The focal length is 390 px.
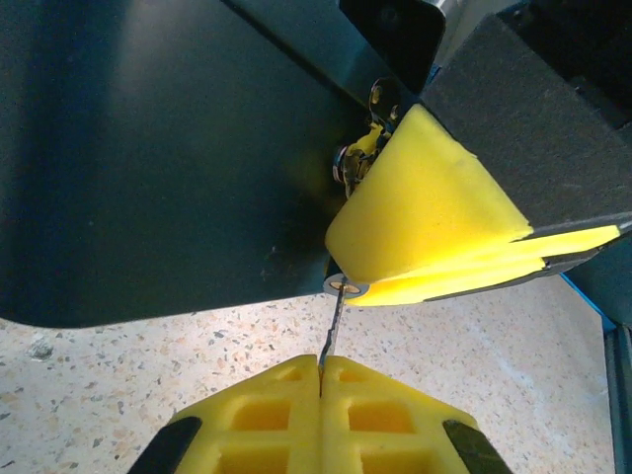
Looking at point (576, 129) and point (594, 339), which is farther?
point (594, 339)

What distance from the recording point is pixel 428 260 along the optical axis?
0.264 ft

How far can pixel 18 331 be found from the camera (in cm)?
14.2

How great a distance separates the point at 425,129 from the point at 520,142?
20 millimetres

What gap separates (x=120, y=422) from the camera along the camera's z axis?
141 mm

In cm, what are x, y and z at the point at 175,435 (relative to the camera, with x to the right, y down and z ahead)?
(-2.2, 3.1, 6.0)

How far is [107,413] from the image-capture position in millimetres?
141

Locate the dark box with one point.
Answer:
(149, 148)

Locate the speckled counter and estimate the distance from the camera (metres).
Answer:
[129,386], 0.151 metres

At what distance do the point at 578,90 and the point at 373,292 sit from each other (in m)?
0.059

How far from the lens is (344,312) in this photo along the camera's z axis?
0.254 m

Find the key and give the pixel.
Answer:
[331, 331]

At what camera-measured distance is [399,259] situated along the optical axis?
3.33 inches

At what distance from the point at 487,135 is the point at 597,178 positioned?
21 millimetres

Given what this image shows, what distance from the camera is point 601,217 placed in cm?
6.9

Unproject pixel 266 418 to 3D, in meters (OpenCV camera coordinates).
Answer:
(-0.010, 0.035, 0.073)

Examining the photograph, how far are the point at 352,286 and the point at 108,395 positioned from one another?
0.366ft

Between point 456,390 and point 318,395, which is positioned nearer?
point 318,395

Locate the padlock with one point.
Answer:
(348, 286)

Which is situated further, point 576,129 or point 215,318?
point 215,318

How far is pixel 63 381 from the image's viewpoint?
0.140 metres
